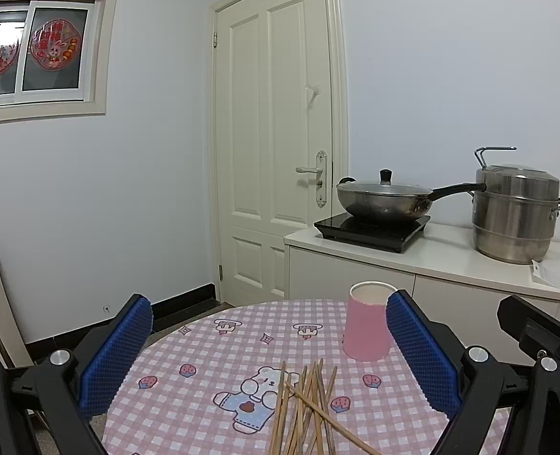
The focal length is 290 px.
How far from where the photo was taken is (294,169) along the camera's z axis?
140.1cm

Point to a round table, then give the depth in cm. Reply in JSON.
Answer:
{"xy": [192, 394], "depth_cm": 34.5}

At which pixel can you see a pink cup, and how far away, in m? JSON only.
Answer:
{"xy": [366, 321], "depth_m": 0.401}

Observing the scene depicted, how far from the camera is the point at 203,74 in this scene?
1.68 meters

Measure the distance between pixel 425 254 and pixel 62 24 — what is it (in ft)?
6.54

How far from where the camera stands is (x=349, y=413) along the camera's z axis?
316mm

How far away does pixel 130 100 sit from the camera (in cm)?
137.0

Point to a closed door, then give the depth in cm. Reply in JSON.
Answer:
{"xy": [282, 138], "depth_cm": 140.8}

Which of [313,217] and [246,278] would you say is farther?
[246,278]

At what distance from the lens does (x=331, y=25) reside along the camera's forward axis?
1083 mm

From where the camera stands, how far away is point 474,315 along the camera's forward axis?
1.766 ft

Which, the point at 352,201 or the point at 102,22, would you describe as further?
the point at 102,22

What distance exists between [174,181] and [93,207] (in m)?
0.53

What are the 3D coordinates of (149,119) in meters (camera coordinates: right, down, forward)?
(-0.747, -0.614, 1.481)

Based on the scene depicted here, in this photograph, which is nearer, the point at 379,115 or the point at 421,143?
the point at 421,143

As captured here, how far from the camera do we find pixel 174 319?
1734 mm

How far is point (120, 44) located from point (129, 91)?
29.7 centimetres

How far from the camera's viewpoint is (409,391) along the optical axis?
339 mm

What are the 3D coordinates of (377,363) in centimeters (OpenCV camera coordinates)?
(15.4, 21.5, 41.0)

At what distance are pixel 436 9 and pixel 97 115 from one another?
166.7 centimetres
